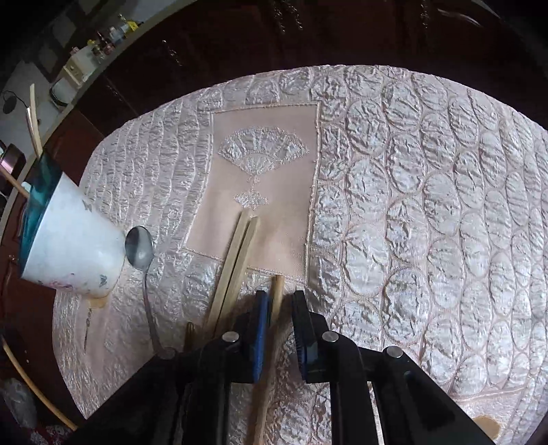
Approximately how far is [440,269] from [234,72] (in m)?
0.831

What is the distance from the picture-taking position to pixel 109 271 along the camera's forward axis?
0.169 metres

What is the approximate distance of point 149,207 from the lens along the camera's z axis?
19.6 centimetres

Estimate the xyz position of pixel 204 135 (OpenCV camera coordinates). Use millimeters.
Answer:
(-71, -103, 177)

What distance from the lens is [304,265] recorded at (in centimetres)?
12.9

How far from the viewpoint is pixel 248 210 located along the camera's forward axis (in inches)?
6.09

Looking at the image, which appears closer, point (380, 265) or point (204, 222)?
point (380, 265)

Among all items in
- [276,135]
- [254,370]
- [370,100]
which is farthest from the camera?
[276,135]

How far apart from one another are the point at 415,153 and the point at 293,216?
10.3cm

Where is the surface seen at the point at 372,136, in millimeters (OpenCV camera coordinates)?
(68, -75, 126)

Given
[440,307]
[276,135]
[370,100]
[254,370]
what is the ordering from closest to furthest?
1. [254,370]
2. [440,307]
3. [370,100]
4. [276,135]

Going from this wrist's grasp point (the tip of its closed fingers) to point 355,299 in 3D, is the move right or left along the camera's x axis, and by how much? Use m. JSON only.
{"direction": "right", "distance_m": 0.044}

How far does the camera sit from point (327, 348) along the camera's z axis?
0.076 metres

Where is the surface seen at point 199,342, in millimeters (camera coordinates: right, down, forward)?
(-54, 70, 126)

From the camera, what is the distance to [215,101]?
165mm

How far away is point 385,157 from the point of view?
0.413ft

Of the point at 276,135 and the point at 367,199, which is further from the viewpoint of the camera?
the point at 276,135

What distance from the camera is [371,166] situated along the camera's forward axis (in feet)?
0.426

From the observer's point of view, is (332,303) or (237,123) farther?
(237,123)

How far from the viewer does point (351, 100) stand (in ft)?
0.412

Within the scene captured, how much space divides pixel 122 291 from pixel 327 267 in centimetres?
19.5

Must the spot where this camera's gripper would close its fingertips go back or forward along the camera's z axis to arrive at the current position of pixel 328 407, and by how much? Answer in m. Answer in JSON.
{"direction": "back", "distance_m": 0.039}

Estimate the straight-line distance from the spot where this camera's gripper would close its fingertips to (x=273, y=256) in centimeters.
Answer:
2.8

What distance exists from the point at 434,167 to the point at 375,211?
6.0 centimetres

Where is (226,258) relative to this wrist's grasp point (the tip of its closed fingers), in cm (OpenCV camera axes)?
(-3.7, -2.4, 1.6)

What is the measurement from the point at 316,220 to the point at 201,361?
0.106 meters

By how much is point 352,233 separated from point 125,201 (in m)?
0.264
